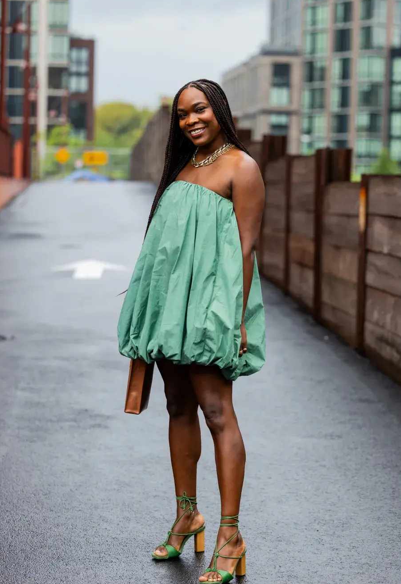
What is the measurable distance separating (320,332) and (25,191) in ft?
114

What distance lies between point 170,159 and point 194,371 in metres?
0.91

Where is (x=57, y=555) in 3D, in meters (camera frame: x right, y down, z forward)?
(-0.60, 1.10, 4.77)

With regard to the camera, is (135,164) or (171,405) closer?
(171,405)

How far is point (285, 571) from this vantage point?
4632 millimetres

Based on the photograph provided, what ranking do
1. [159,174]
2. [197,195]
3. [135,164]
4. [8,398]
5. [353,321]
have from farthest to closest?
[135,164] → [159,174] → [353,321] → [8,398] → [197,195]

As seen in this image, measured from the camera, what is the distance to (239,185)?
447 centimetres

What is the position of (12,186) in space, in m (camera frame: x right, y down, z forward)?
(-6.58, -3.67, 40.08)

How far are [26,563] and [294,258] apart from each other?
369 inches

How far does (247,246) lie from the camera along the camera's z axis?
448cm

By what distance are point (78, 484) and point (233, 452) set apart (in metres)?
1.64

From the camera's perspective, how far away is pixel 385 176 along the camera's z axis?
364 inches

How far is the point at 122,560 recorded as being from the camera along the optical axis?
4.73 m

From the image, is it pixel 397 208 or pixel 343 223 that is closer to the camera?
pixel 397 208

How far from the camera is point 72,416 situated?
766 centimetres

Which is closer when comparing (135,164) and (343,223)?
(343,223)

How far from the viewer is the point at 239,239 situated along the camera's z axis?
176 inches

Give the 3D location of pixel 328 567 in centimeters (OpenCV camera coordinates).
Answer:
(52, 112, 467)

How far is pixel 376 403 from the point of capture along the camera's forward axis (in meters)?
8.23

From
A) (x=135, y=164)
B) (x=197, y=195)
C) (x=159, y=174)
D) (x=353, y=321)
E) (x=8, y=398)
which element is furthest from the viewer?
(x=135, y=164)

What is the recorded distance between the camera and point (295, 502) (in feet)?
18.7

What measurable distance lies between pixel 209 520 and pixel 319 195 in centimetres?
715

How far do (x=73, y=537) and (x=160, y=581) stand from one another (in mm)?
686
